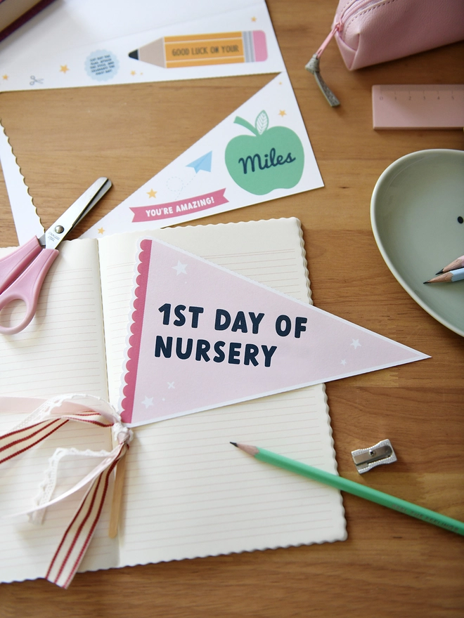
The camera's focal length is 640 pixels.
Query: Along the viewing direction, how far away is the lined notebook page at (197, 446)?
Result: 38.6 cm
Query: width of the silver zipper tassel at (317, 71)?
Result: 0.9 cm
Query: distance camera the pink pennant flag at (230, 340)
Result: 40.0 cm
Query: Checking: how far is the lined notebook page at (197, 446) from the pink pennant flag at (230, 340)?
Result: 6.8 cm
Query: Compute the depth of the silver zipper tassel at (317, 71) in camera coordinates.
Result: 44.8 cm
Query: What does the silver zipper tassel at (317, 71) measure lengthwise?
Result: 5.8 cm
